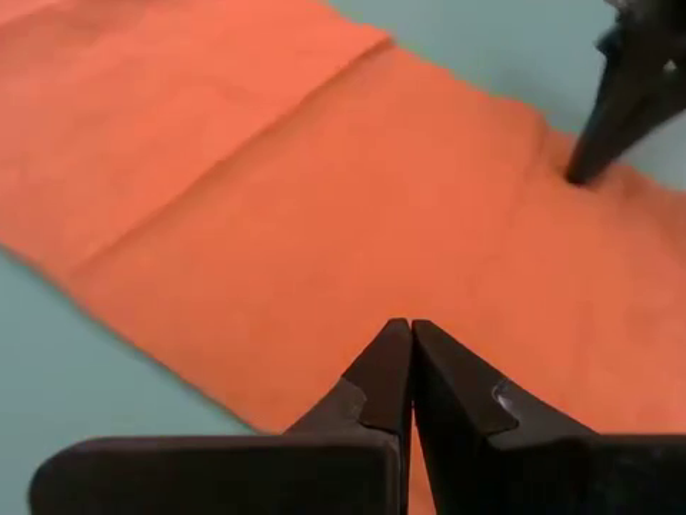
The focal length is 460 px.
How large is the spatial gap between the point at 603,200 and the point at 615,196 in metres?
0.012

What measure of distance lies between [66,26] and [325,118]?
0.473 feet

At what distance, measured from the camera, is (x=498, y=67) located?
331 mm

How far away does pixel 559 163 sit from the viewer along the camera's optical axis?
27.5cm

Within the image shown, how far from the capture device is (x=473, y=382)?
0.072 metres

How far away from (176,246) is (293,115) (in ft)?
0.332

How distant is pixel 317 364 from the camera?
0.167 meters

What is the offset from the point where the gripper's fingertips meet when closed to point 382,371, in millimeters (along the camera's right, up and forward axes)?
(-9, 1, -32)

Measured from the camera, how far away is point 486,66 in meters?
0.328

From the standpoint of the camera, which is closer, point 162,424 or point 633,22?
point 162,424

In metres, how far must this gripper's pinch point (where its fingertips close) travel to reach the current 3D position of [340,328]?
0.071

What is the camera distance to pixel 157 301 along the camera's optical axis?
0.555ft

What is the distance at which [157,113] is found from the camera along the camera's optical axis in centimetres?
22.6

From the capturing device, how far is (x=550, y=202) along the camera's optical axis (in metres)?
0.251

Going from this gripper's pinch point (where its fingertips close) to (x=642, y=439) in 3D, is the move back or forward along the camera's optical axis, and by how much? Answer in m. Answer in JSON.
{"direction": "back", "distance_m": 0.074}

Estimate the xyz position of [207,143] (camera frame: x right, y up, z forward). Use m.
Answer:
(-0.063, 0.053, 0.220)

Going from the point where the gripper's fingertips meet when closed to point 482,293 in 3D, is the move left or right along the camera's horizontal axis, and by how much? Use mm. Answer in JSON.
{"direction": "right", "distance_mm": 46}

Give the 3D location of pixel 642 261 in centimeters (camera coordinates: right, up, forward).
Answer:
(16.1, -0.2, 23.8)

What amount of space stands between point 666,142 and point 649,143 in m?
0.019

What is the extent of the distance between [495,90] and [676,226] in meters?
0.142

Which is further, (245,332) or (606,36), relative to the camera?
(606,36)

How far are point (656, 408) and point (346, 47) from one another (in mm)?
262

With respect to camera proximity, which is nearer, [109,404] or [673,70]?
[109,404]

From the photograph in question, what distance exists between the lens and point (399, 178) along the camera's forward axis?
23.4cm

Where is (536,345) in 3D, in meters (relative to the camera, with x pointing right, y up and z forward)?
(0.082, -0.037, 0.192)
